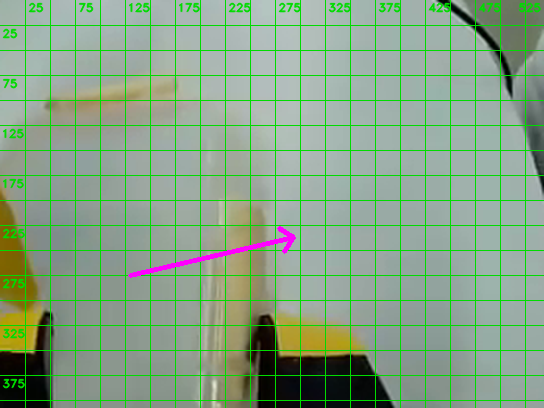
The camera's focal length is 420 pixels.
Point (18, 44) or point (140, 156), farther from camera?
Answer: Point (18, 44)
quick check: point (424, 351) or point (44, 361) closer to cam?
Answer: Point (44, 361)
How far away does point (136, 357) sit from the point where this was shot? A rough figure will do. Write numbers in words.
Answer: Seventeen centimetres
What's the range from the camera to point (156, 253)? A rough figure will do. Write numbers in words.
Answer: Twenty centimetres
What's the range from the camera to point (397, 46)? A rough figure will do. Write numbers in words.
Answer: Twenty-five centimetres
